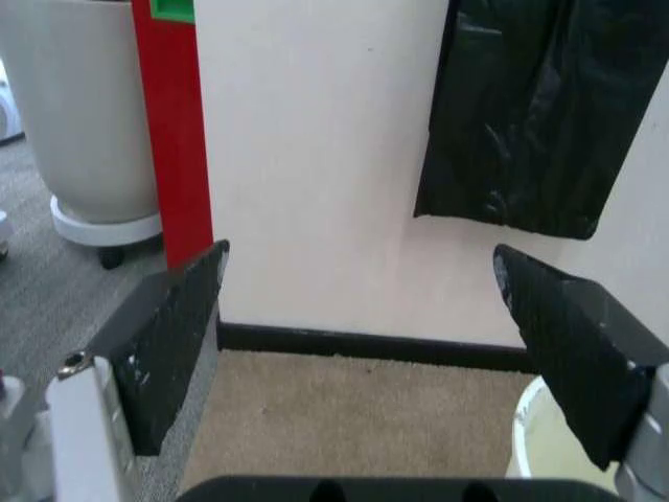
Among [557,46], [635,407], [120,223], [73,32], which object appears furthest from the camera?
[120,223]

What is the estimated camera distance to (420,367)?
775 mm

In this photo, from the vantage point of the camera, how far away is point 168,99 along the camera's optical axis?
696 millimetres

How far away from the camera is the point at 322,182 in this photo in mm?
617

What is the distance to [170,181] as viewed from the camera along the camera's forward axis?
0.76 meters

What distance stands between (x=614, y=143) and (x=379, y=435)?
53.9 cm

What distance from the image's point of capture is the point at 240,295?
0.71 m

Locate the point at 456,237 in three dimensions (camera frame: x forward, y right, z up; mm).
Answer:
(658, 242, 22)

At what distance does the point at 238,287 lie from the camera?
2.319 feet

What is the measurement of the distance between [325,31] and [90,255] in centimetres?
84.5

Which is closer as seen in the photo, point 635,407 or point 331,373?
point 635,407

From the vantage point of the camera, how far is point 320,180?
616mm

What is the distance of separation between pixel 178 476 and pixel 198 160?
47.0 cm

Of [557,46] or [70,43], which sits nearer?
[557,46]

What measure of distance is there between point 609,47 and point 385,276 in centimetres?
43.9

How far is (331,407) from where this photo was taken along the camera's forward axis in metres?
0.69

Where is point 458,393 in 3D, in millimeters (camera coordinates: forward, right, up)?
(734, 275, -229)

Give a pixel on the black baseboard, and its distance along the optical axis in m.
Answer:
(366, 346), 0.761 m
